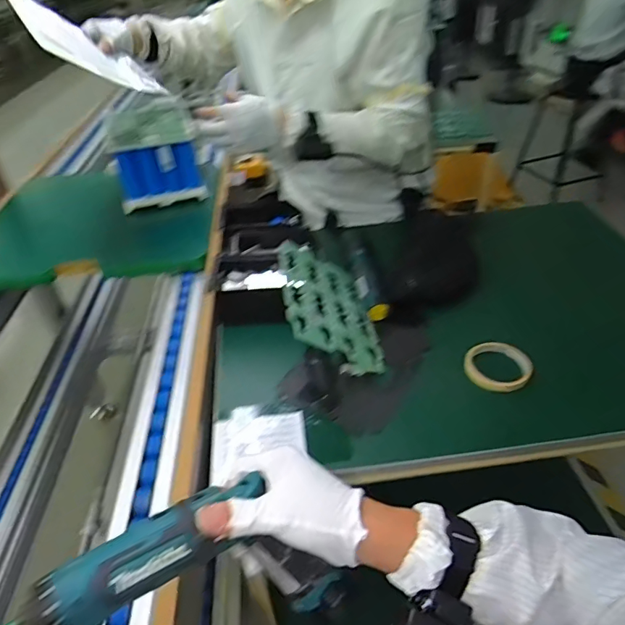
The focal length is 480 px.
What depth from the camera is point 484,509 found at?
40.0 cm

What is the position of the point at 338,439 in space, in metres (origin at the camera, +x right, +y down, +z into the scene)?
(0.034, 0.166, 0.618)

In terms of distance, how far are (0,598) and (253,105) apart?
99.3 cm

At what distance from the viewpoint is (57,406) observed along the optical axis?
117.5cm

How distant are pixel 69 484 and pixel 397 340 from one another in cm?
141.4

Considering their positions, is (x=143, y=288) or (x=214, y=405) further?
(x=143, y=288)

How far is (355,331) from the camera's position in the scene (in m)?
0.744

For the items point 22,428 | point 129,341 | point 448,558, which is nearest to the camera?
point 448,558

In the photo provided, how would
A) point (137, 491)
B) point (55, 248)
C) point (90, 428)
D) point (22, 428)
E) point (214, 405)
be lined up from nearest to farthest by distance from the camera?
1. point (137, 491)
2. point (214, 405)
3. point (22, 428)
4. point (55, 248)
5. point (90, 428)

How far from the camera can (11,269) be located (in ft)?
4.104

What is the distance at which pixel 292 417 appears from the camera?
0.641 m

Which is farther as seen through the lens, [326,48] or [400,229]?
[400,229]

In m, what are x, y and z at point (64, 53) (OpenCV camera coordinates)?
(-0.368, -0.384, 0.718)

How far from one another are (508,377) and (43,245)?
118.0 cm

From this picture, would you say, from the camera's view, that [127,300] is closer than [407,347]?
No

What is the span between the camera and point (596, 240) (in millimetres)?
1037

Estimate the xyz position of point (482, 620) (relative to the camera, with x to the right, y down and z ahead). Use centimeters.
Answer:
(13.3, 24.1, 36.7)

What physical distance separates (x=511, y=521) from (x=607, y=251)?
86.4 centimetres

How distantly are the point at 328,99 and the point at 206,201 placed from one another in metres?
0.391

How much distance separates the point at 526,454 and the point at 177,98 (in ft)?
3.596

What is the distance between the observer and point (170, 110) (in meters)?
1.144

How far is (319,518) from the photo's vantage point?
339 millimetres

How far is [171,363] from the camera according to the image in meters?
0.724
